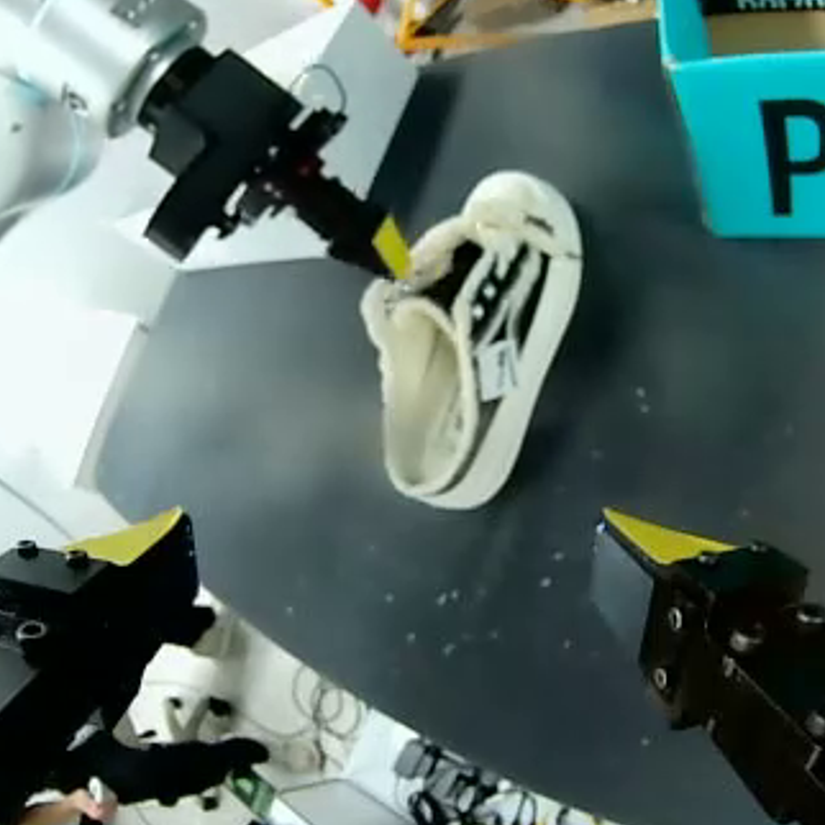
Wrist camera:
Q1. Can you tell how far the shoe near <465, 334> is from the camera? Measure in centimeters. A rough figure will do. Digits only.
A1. 32

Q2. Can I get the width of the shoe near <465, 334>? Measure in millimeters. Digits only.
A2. 135

